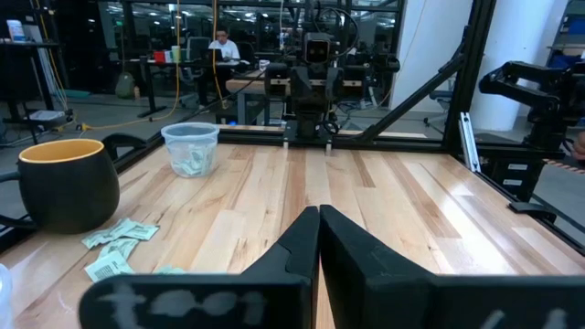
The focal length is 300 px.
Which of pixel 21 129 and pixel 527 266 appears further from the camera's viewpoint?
pixel 21 129

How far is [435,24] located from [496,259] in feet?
15.543

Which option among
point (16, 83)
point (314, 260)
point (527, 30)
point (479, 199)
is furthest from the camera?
point (527, 30)

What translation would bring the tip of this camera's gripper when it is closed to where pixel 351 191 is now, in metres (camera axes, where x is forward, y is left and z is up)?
(0.439, -0.095, -0.026)

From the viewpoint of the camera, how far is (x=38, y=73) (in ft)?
10.895

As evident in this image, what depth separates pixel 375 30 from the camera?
4.282m

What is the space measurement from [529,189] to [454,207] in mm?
474

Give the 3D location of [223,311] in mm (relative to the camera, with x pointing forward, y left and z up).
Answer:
(35, 9, -17)

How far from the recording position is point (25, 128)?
316.8 cm

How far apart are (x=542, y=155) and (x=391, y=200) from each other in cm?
54.8

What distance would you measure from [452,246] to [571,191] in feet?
9.874

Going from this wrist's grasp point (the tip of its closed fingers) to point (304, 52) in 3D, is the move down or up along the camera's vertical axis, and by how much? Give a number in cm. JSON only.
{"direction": "up", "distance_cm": 23.7}

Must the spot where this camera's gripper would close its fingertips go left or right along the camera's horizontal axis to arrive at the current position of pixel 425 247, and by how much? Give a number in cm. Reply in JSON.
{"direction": "right", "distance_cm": 16.8}

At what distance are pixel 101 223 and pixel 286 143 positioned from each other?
1.496 feet

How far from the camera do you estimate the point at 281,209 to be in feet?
1.562

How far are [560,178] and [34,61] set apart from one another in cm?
558.3

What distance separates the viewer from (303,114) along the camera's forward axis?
2.431ft

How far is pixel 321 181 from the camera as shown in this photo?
0.581 meters

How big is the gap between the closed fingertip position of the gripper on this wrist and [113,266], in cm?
32.5

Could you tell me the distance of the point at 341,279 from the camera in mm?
75

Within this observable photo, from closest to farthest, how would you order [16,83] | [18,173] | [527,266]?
[18,173], [527,266], [16,83]

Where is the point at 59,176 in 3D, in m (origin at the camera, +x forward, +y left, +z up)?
(0.346, 0.278, -0.011)

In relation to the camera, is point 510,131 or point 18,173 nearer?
point 18,173

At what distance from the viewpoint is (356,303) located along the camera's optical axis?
0.215 feet

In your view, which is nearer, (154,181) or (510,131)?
(154,181)

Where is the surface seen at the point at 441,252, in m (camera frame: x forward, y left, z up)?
(0.393, -0.195, -0.114)

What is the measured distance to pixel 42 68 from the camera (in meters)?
3.338
